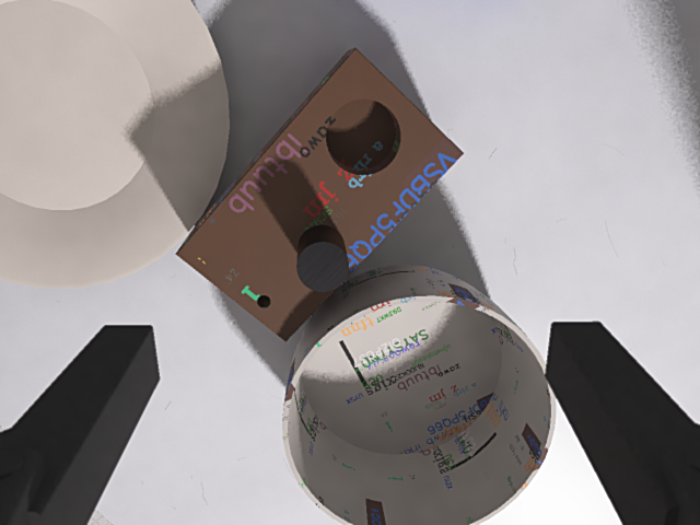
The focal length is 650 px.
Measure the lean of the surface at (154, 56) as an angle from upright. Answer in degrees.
67
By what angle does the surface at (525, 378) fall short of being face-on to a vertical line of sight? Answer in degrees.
85
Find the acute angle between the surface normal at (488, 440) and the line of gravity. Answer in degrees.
83
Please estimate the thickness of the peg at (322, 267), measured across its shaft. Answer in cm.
2
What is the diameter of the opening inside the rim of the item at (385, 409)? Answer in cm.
13
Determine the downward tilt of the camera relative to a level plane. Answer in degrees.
73
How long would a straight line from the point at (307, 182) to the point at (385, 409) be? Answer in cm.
16
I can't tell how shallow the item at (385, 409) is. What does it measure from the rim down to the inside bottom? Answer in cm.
7
